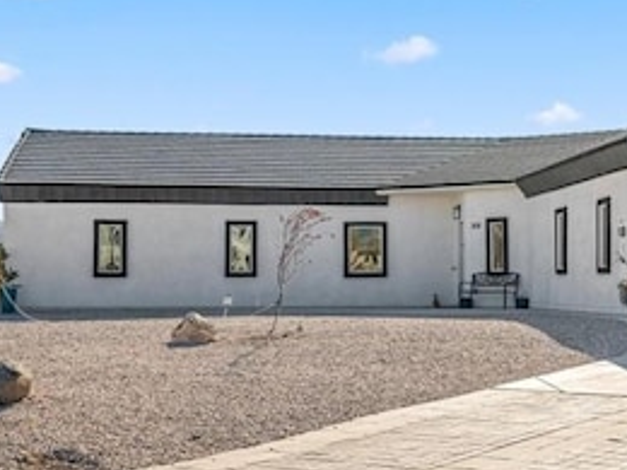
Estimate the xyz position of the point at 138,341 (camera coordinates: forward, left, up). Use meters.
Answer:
(20.42, 2.66, -1.63)

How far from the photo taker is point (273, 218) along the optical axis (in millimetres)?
31482

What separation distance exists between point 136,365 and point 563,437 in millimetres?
7385

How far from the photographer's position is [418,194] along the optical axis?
103 feet

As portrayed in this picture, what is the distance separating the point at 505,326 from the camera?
20.1 m

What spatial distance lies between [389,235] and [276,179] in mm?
3075

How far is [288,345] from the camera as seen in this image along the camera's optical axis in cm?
1854

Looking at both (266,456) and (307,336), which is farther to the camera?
(307,336)

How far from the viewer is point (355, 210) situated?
31.9m

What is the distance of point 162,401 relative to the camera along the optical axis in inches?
564

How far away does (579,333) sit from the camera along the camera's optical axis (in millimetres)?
18926

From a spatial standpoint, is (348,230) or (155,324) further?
(348,230)

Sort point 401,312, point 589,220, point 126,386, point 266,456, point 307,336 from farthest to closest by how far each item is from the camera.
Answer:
point 401,312 → point 589,220 → point 307,336 → point 126,386 → point 266,456

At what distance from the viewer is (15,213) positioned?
3086 centimetres

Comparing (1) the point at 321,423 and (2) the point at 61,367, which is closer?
(1) the point at 321,423

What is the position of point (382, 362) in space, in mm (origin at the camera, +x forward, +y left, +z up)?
(16398, -870, -1618)

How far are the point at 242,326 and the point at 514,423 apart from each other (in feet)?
34.0

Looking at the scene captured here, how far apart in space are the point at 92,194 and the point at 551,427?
67.2 ft

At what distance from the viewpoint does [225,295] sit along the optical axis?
31232 mm

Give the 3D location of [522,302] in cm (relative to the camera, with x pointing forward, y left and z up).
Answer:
(2757, -448, -146)

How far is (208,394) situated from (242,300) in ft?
54.2

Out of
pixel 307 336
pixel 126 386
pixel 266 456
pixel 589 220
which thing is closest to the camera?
pixel 266 456

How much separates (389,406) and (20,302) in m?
18.8
